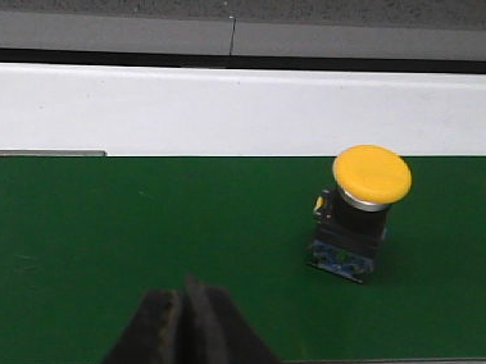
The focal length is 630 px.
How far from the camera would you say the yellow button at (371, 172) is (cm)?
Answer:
About 32.9 cm from the camera.
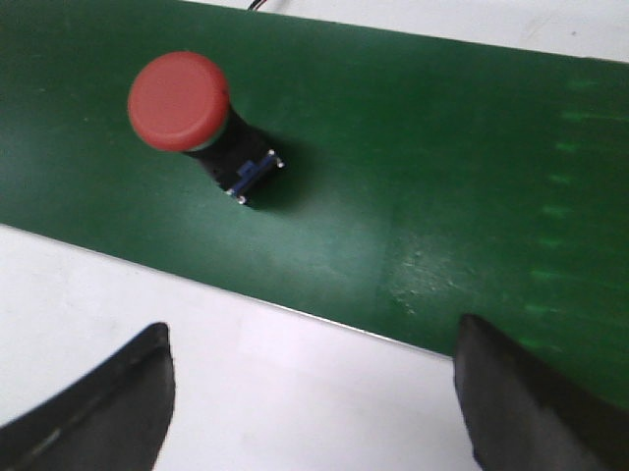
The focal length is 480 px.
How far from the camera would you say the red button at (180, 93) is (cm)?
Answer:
About 16.4 cm from the camera.
